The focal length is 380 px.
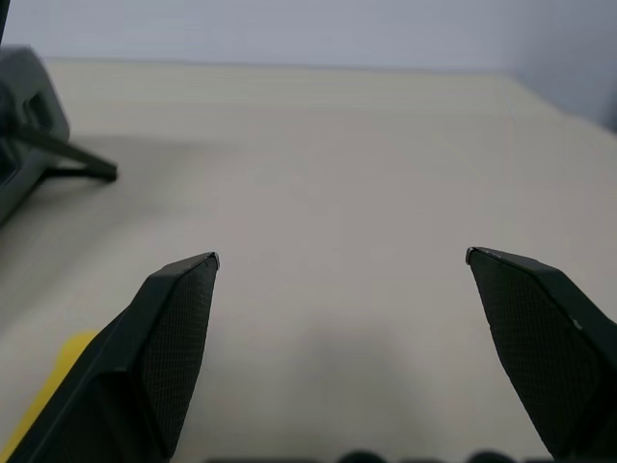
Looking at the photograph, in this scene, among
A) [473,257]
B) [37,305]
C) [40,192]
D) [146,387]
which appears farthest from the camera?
[40,192]

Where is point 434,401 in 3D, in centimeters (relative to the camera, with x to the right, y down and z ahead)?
(4.8, 6.3, 14.0)

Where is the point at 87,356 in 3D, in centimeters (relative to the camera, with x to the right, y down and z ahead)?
(-3.5, 2.0, 6.1)

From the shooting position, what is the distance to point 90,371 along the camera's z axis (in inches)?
2.26

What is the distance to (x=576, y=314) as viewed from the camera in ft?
0.21

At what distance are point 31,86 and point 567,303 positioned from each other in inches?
11.10

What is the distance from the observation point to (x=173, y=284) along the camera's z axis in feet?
0.24

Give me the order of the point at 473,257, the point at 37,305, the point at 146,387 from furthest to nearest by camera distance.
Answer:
the point at 37,305 > the point at 473,257 > the point at 146,387

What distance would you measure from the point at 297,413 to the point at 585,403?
100mm

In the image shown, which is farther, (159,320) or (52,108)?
(52,108)

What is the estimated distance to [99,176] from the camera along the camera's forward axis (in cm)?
26.7

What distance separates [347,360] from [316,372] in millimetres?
14

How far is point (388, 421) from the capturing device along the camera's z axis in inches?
5.44

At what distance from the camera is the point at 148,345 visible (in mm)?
62

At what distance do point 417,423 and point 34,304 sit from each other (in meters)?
0.18

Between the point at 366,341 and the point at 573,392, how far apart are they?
3.95 inches

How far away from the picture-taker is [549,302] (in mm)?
69

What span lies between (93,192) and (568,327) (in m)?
0.27

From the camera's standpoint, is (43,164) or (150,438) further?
(43,164)

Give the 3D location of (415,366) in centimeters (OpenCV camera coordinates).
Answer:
(4.5, 5.4, 15.1)

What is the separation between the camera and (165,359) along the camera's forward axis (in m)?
0.07

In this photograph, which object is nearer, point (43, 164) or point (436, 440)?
point (436, 440)

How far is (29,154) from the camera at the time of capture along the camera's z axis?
8.85 inches
